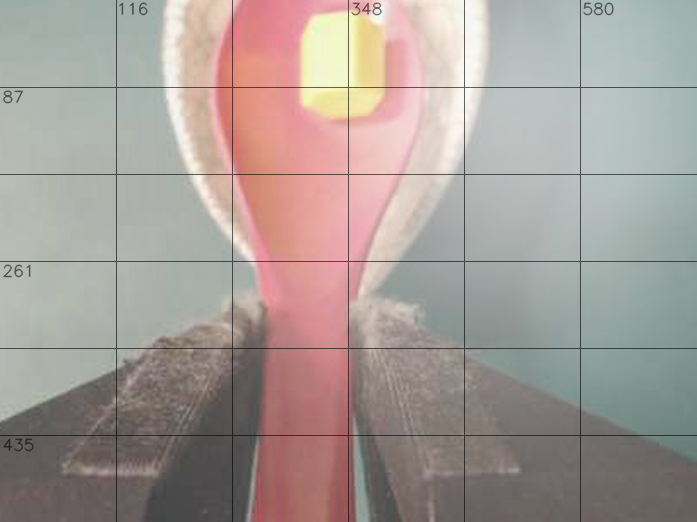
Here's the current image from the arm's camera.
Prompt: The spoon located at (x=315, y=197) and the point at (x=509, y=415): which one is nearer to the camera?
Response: The point at (x=509, y=415).

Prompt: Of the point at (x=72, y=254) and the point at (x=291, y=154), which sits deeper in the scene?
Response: The point at (x=72, y=254).

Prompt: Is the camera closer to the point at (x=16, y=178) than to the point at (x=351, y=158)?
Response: Nope.

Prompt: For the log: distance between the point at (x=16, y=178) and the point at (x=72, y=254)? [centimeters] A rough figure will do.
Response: Roughly 2 centimeters.

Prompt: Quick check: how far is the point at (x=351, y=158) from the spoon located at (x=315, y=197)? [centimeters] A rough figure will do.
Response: Roughly 1 centimeter.

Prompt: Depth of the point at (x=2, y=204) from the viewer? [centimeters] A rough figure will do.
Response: Roughly 25 centimeters.

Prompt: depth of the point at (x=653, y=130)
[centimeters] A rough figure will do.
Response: Roughly 22 centimeters.

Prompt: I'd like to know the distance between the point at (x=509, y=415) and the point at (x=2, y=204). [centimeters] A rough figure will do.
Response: Roughly 17 centimeters.

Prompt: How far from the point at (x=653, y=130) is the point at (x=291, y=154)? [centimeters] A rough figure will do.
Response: Roughly 8 centimeters.

